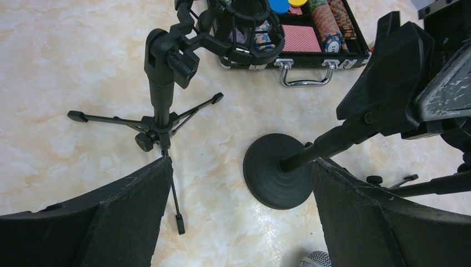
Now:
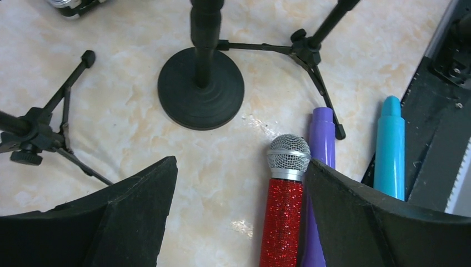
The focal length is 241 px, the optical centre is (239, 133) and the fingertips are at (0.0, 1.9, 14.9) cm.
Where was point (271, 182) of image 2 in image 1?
out of view
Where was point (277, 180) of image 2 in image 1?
out of view
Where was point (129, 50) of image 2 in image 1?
[245, 109]
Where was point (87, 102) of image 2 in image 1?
[194, 125]
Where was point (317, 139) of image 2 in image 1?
out of view
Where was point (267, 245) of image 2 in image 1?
out of view
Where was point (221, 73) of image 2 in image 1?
[303, 171]
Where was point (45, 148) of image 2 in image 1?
[161, 144]
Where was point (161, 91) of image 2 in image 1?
[252, 153]
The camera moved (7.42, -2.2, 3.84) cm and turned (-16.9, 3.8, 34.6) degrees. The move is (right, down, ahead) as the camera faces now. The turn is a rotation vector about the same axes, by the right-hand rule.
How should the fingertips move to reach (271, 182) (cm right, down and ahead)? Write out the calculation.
Match in image 1: out of view, so can't triangulate
Depth by eye ≈ 27.2 cm
Right of the camera = (x - centre x) · depth / focal length = (271 - 239) · 27.2 / 241 = 3.6 cm
Down from the camera = (y - centre y) · depth / focal length = (182 - 133) · 27.2 / 241 = 5.5 cm
Offset = (right, down, depth) - fingertips = (3.6, 5.5, 27.2) - (0.0, 1.9, 14.9) = (3.6, 3.6, 12.3) cm
Would the fingertips close on that exact spot? no
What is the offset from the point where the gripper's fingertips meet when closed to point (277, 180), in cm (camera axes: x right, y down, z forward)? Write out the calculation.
Match in image 1: out of view, so can't triangulate
Depth by eye ≈ 26.5 cm
Right of the camera = (x - centre x) · depth / focal length = (277 - 239) · 26.5 / 241 = 4.2 cm
Down from the camera = (y - centre y) · depth / focal length = (180 - 133) · 26.5 / 241 = 5.2 cm
Offset = (right, down, depth) - fingertips = (4.2, 5.2, 26.5) - (0.0, 1.9, 14.9) = (4.2, 3.3, 11.6) cm
Would the fingertips close on that exact spot? no
